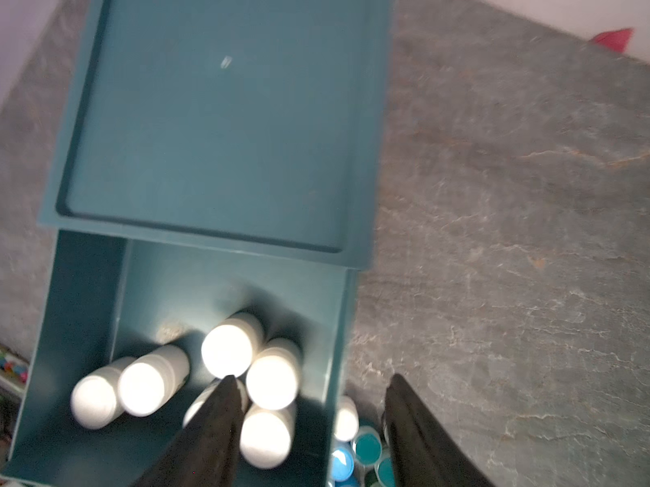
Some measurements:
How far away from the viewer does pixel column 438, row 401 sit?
Maybe 0.348 meters.
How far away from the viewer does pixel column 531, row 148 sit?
Maybe 0.383 meters.
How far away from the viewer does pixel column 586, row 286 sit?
Maybe 0.365 meters.
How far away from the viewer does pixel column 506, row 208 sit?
Maybe 0.374 meters.
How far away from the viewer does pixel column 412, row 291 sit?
Maybe 0.361 meters.
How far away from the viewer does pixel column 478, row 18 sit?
Maybe 0.403 meters.
